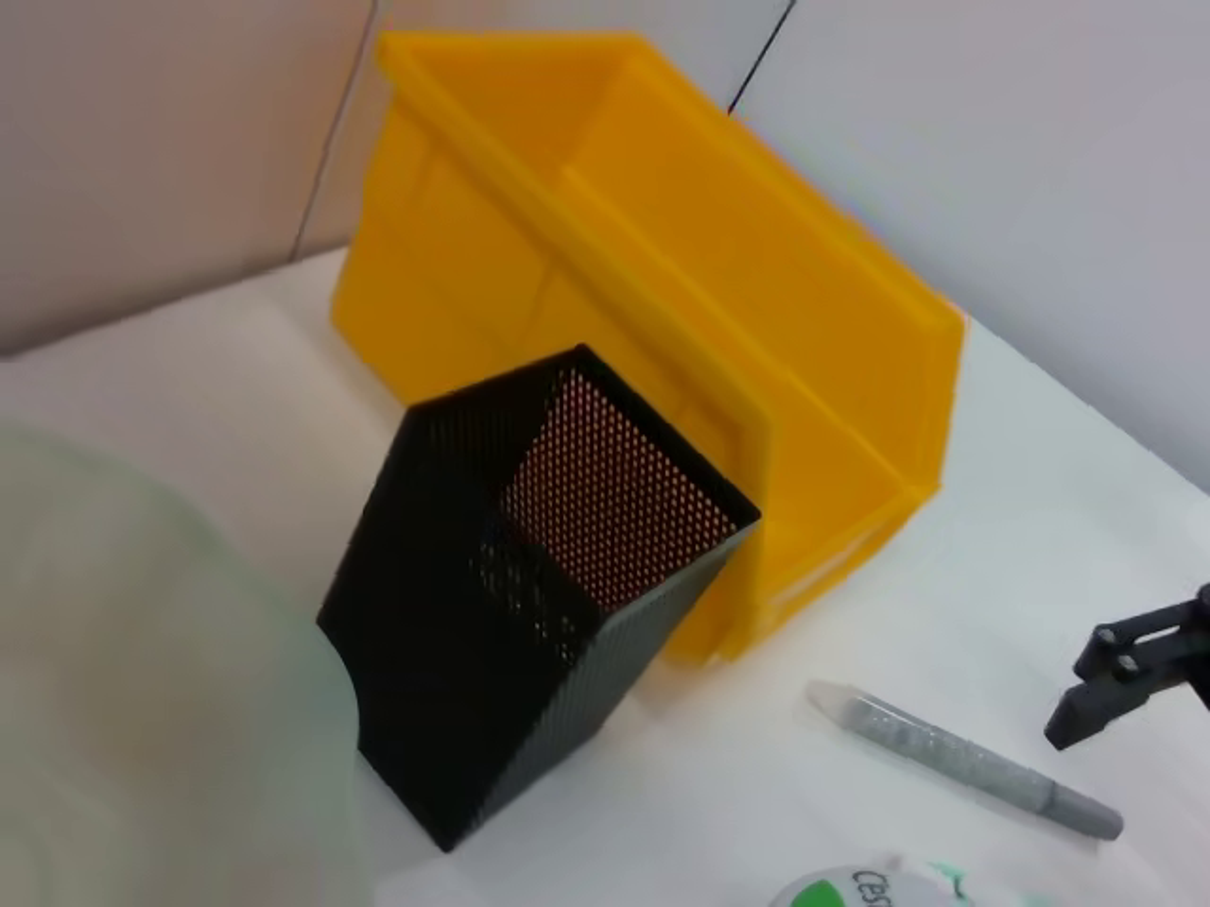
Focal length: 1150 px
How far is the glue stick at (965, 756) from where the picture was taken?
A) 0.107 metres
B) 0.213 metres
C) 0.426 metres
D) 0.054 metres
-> C)
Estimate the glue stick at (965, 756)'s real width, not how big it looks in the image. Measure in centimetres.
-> 1.7 centimetres
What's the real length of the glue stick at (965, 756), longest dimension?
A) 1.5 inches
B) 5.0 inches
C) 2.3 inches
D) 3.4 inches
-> B)
